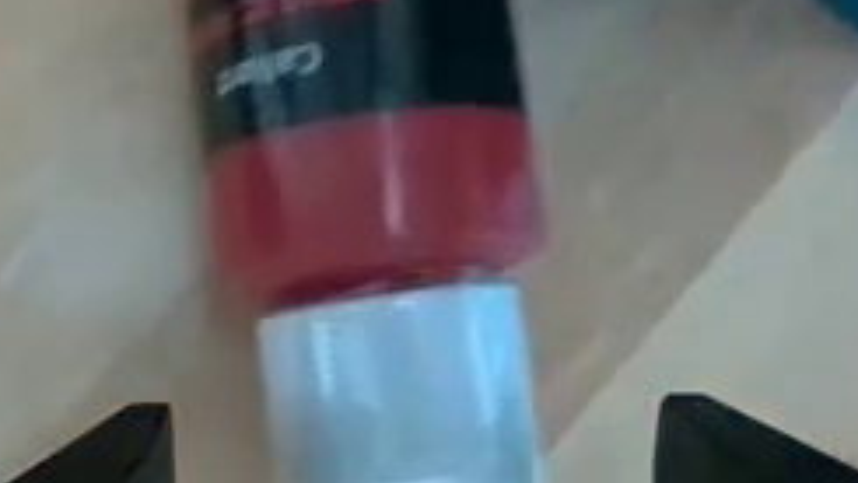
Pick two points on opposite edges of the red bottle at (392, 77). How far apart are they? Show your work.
Physical size: about 3.0 cm
Opposite edges: (201, 99), (518, 63)
Size in pixels = sqrt((518 - 201)^2 + (99 - 63)^2) = 319 px
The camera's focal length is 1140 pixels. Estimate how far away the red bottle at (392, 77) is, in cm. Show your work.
Distance from the camera = focal length * physical size / size in pixels = 1140 * 3.0 / 319 = 10.7 cm
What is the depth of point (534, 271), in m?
0.14
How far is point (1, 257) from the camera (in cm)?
12.7
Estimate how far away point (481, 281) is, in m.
0.11
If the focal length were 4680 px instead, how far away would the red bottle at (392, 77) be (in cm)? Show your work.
Distance from the camera = focal length * physical size / size in pixels = 4680 * 3.0 / 319 = 44.0 cm
